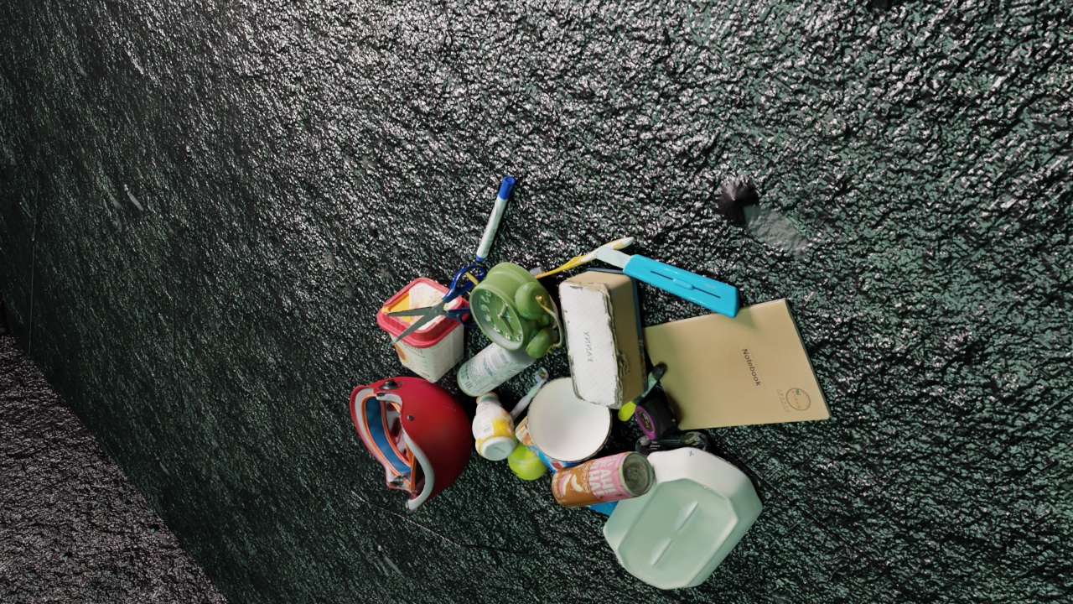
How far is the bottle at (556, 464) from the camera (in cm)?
112.1
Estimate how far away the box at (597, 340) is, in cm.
97.5
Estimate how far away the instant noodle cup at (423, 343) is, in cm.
118.6
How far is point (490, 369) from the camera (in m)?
1.118
